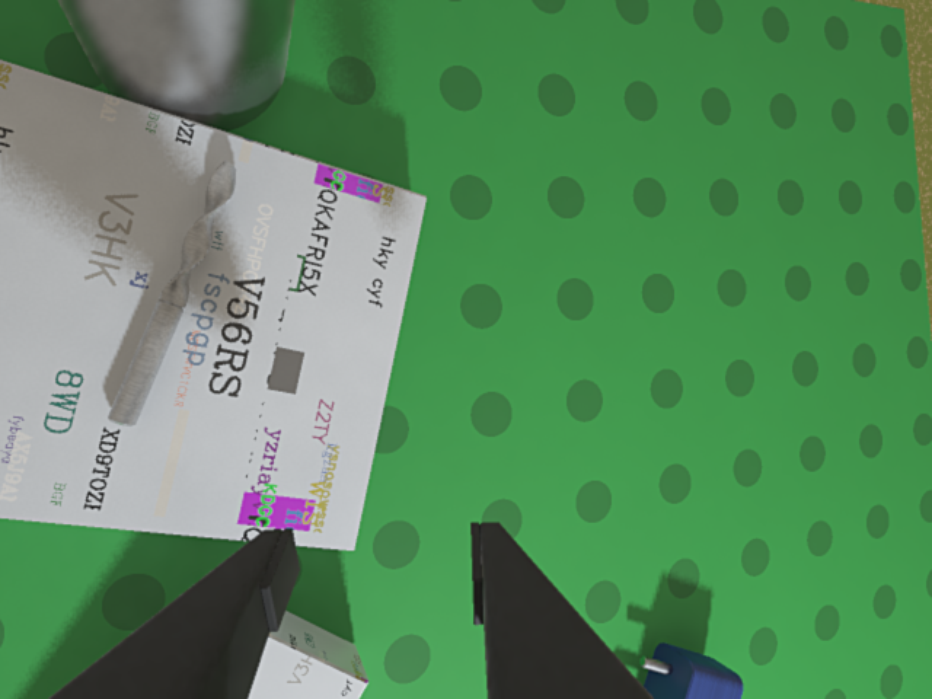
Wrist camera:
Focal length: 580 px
Looking at the image, does the book sit to the right of the end effector?
no
Is the drill bit less than 200 mm from where the fingers end?
yes
Distance the end effector must still advance to come level with the spot at <16, 657>? Use mm.
13 mm
left or right to line up w/ the spot at <344, 245>?
left
